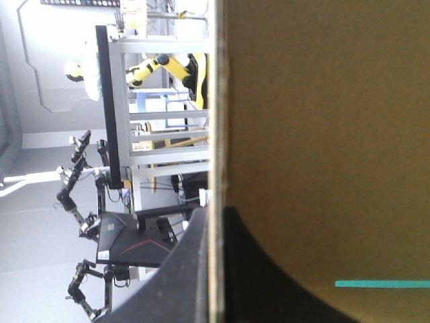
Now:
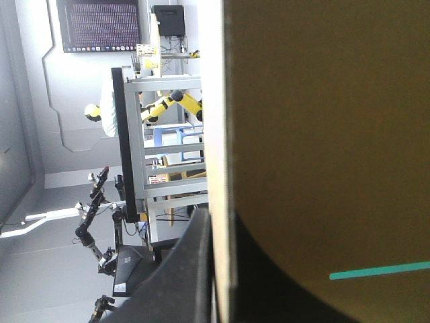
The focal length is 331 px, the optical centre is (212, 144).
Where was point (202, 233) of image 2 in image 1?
on the gripper
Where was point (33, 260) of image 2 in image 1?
[12, 221]
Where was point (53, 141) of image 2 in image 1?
[30, 100]
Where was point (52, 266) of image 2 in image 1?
[31, 227]
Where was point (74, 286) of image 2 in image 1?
[54, 247]
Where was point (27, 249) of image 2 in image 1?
[6, 209]
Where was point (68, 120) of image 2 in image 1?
[47, 79]
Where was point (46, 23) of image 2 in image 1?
out of view
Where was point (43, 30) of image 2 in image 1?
out of view
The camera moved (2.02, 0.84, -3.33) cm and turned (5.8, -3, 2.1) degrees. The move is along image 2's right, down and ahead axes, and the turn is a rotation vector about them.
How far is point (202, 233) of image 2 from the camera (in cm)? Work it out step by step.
In image 1: it moves with the camera, so can't triangulate
Estimated depth: about 9.6 cm
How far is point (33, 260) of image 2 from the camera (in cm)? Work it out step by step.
In image 1: (12, 221)
Lens distortion: small
Without the rotation = (12, 221) rotated by (-5.8, 3, -2.1) degrees = (33, 261)
Parallax in y = 261 - 260 = 1 px, too small to triangulate
Estimated depth: about 360.9 cm
